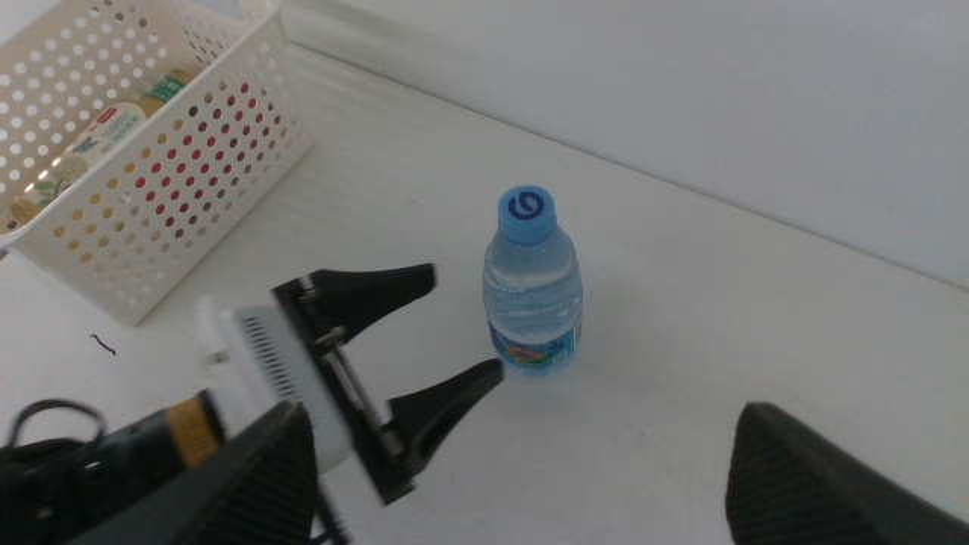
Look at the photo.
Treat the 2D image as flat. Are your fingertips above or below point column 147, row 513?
above
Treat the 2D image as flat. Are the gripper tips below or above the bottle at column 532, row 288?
below
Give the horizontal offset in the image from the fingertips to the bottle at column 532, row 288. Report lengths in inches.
right 0.8 inches
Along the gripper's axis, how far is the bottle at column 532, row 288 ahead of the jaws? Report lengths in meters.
~0.272 meters
